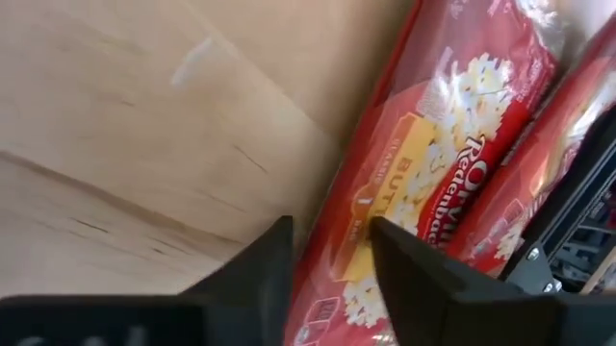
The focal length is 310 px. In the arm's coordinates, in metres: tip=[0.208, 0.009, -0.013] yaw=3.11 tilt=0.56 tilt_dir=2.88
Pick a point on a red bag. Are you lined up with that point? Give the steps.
Red bag: pixel (434, 164)
Spot straight below the gripper: (335, 227)
Offset right in the picture: about 0.033 m
Offset up in the picture: about 0.020 m
Picture right, in the arm's axes = (cos(yaw), sin(yaw)) = (cos(3.11), sin(3.11)) = (-1.000, 0.032)
Picture up, in the arm's axes = (-sin(yaw), cos(yaw)) = (-0.032, -1.000)
Move = offset right * picture right + offset up * picture up = 0.033 * (-1.000, 0.032) + 0.020 * (-0.032, -1.000) = (-0.034, -0.019) m
New position = tip + move = (0.208, 0.009) + (-0.034, -0.019) = (0.174, -0.010) m
Distance to move = sqrt((-0.034)^2 + (-0.019)^2) = 0.039 m
Lined up (within 0.02 m)? 0.039 >= 0.02, so no
